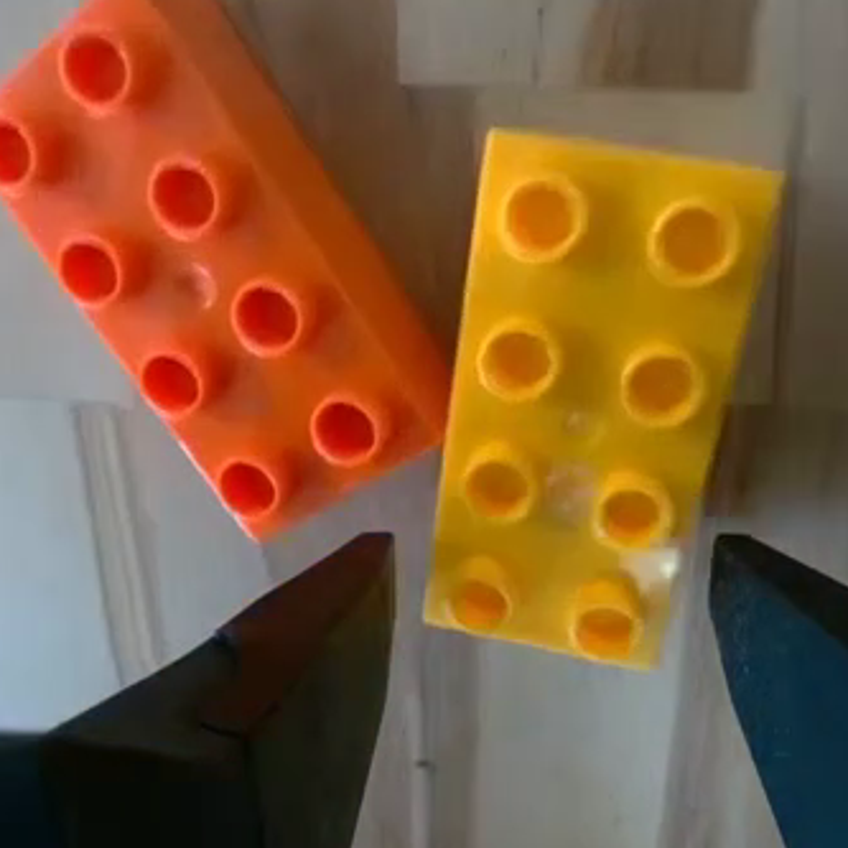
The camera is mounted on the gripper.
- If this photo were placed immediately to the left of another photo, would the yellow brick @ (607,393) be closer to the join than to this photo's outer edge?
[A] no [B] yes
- [B]
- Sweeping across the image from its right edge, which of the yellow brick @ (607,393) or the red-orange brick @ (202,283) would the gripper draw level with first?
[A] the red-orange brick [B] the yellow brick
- [B]
